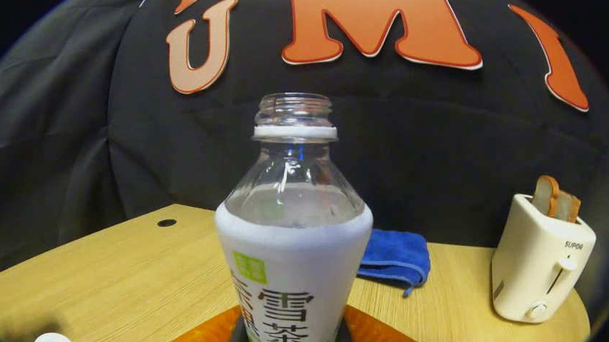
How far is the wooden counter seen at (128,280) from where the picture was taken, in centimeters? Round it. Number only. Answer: 24
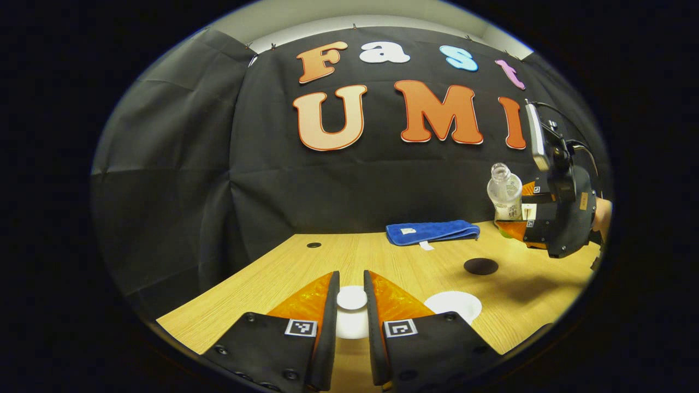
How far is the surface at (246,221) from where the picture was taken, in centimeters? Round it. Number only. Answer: 69
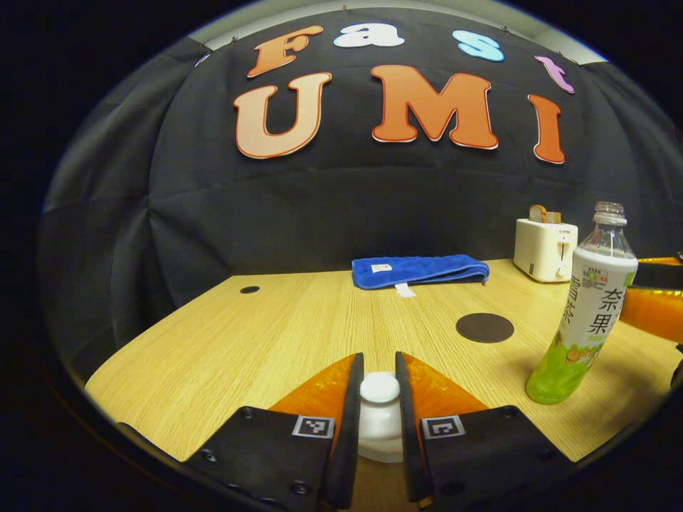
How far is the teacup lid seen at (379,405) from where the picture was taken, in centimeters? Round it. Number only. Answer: 9
